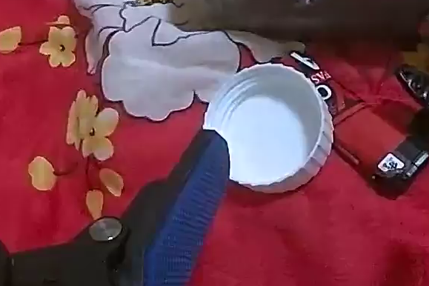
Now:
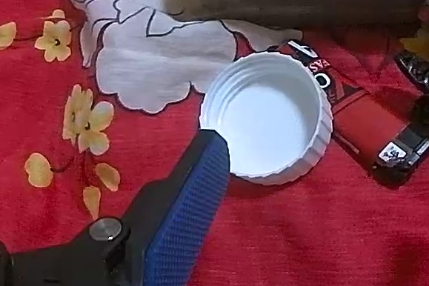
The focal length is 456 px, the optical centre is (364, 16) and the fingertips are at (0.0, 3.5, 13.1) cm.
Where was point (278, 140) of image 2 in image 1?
[280, 149]
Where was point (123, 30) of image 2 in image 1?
[129, 38]
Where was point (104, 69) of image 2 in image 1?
[109, 76]
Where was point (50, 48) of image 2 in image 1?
[55, 54]
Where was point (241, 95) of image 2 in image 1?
[244, 105]
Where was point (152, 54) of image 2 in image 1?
[157, 63]
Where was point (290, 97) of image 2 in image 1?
[292, 108]
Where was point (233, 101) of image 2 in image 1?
[236, 111]
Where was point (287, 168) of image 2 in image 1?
[288, 177]
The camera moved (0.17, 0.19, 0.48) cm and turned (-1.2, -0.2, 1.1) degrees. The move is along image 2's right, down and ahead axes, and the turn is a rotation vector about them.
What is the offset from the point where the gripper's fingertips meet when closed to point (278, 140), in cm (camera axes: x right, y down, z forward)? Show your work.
In image 1: (280, 149)
Lens distortion: small
Corrected for the turn = (280, 149) rotated by (1.2, 0.2, -1.1) degrees = (285, 140)
Parallax in x = 285 - 278 = 7 px, too small to triangulate
Estimated depth ≈ 16.6 cm
Right of the camera ≈ -3.2 cm
Down from the camera ≈ 4.7 cm
Offset = (right, down, depth) - fingertips = (-3.2, 4.7, 16.6) - (0.0, 3.5, 13.1) = (-3.2, 1.2, 3.5) cm
Would the fingertips close on that exact spot? no
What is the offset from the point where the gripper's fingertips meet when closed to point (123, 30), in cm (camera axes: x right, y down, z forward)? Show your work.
In image 1: (129, 38)
Lens distortion: too large to triangulate
Estimated depth ≈ 17.9 cm
Right of the camera ≈ -10.5 cm
Down from the camera ≈ 0.6 cm
Offset = (right, down, depth) - fingertips = (-10.5, 0.6, 17.9) - (0.0, 3.5, 13.1) = (-10.5, -2.9, 4.8) cm
Would the fingertips close on that exact spot? no
